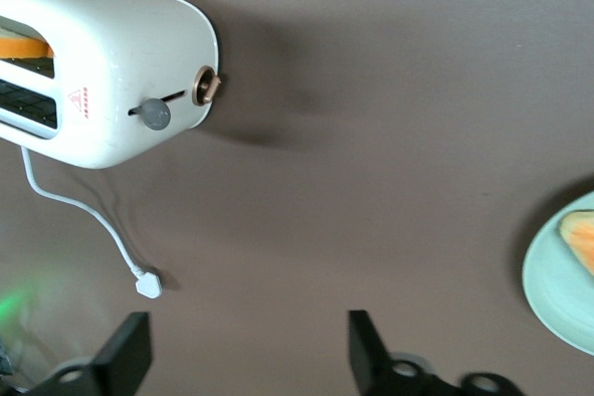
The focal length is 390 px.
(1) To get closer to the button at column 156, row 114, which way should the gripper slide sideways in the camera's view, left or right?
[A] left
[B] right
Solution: A
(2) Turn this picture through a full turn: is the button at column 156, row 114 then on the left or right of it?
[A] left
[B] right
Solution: A
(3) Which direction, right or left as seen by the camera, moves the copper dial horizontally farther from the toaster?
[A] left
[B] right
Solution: B
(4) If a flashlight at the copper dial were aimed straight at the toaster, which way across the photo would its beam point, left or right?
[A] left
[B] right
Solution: A
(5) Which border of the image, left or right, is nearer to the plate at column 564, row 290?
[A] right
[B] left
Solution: A
